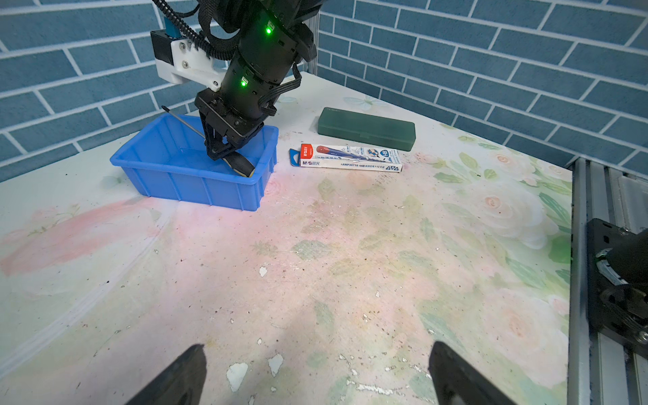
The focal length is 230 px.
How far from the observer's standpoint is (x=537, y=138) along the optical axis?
501 mm

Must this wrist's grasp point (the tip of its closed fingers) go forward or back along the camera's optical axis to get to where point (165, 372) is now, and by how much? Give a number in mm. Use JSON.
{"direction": "back", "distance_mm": 19}

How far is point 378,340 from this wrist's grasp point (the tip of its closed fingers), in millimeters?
161

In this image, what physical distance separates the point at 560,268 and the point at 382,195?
246mm

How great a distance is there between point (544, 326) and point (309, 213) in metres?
0.297

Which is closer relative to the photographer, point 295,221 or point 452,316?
point 452,316

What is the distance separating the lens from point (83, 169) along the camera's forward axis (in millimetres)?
353

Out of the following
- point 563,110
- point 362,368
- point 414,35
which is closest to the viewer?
point 362,368

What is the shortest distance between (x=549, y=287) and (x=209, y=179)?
448 millimetres

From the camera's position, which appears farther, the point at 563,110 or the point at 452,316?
the point at 563,110

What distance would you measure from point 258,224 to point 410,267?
0.204 m

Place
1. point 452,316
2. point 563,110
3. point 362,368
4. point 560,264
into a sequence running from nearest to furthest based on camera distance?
1. point 362,368
2. point 452,316
3. point 560,264
4. point 563,110

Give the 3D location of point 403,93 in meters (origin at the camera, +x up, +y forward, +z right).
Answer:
(0.307, 0.625, 0.236)

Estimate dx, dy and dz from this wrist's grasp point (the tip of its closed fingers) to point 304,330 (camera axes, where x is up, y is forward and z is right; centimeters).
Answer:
(-6.1, 13.3, -1.4)

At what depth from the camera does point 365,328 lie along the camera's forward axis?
0.233 meters

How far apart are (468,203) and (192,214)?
1.380 ft

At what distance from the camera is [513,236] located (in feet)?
1.079

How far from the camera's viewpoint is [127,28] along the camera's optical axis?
1.287 ft

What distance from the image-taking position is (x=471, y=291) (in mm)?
268

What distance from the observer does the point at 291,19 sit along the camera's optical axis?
0.211 meters

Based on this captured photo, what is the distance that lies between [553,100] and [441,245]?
0.424 metres

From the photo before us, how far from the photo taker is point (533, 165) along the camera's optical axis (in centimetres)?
45.5

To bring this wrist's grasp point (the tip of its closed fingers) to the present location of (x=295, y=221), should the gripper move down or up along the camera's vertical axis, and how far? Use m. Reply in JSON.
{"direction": "up", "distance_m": 0.038}

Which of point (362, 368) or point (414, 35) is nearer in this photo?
point (362, 368)

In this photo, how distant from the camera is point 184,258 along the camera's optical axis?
0.269 meters

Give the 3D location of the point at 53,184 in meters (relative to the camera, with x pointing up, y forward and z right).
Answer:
(0.039, 0.328, -0.385)

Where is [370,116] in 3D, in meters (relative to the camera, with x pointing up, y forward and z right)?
(0.193, 0.486, 0.111)
